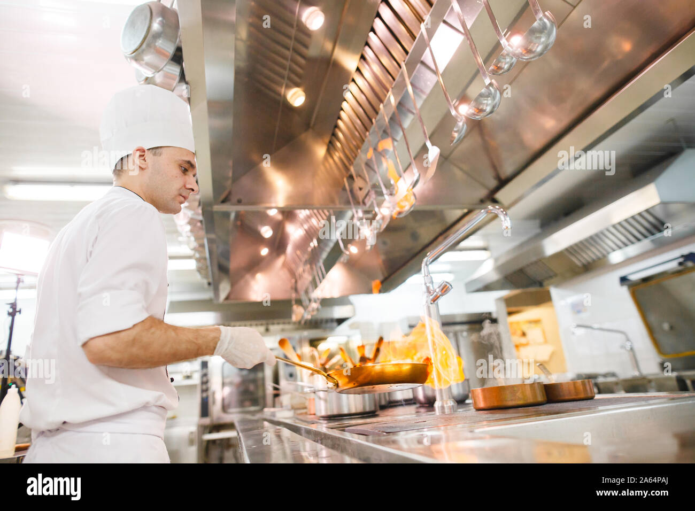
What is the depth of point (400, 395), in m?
2.237
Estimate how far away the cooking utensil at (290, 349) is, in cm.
167.6
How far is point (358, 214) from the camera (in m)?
1.921
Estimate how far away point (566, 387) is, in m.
1.290
